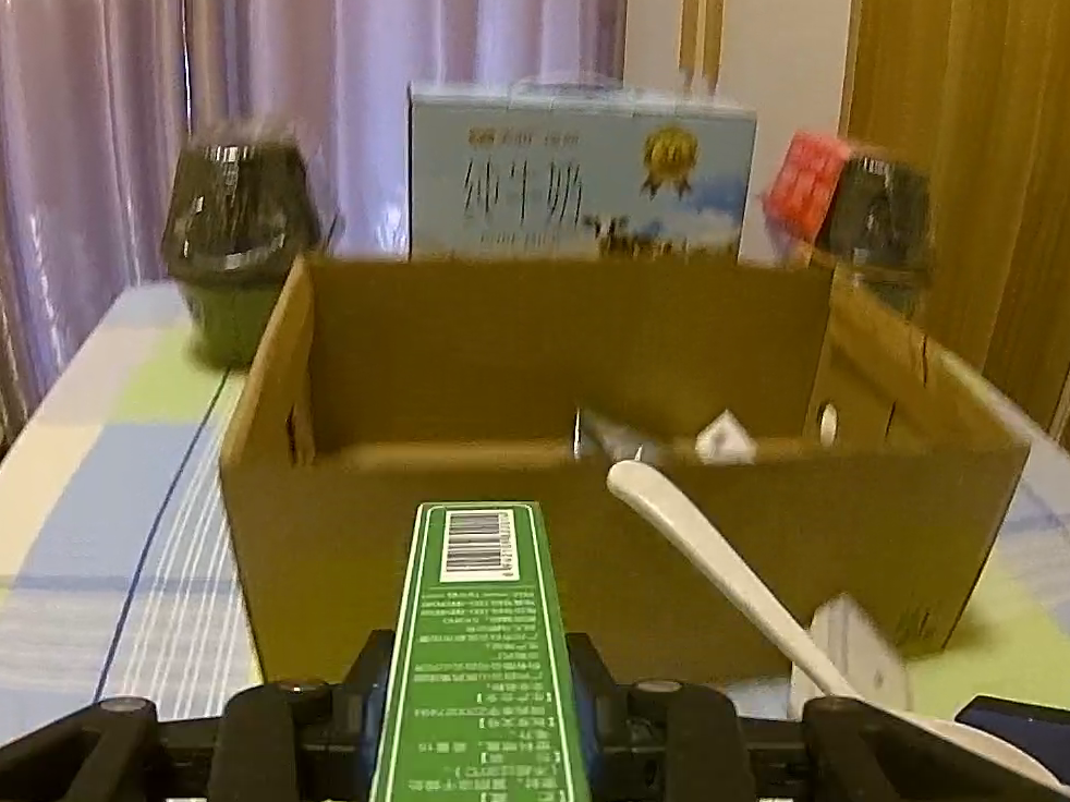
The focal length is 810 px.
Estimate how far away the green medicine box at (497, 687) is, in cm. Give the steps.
True span ≈ 2.7 cm
Opposite edges: (388, 687), (572, 687)
Apparent span = 572 - 388 = 184 px
Depth = focal length × true span / apparent span = 810 × 2.7 / 184 = 11.9 cm
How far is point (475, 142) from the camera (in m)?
0.577
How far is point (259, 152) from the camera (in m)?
0.538
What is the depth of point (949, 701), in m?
0.339
